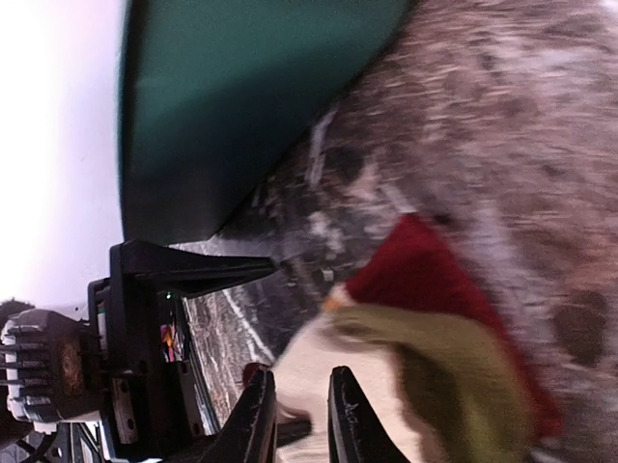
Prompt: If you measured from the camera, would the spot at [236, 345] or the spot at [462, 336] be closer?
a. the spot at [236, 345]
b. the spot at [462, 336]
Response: b. the spot at [462, 336]

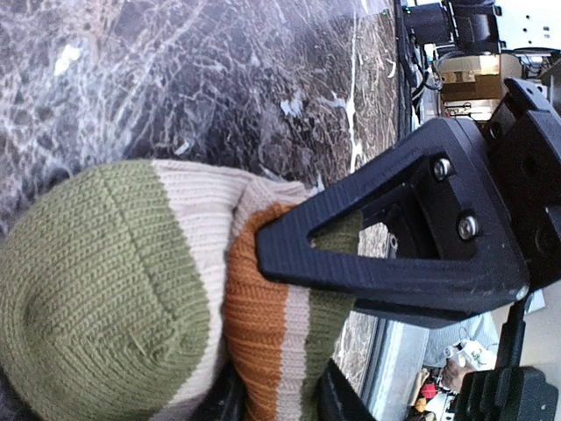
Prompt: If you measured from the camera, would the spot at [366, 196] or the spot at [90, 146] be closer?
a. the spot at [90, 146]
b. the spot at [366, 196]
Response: a. the spot at [90, 146]

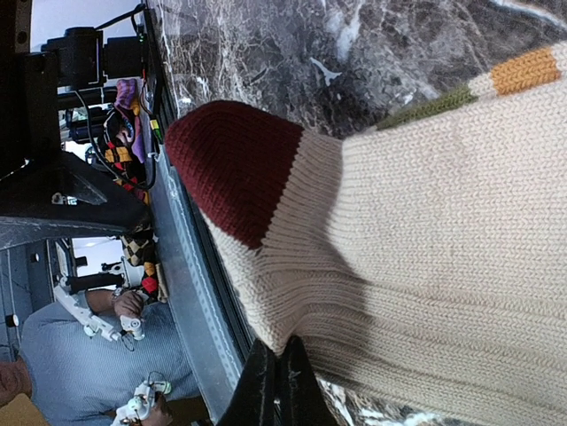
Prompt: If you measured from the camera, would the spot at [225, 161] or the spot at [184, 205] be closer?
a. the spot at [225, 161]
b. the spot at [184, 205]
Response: a. the spot at [225, 161]

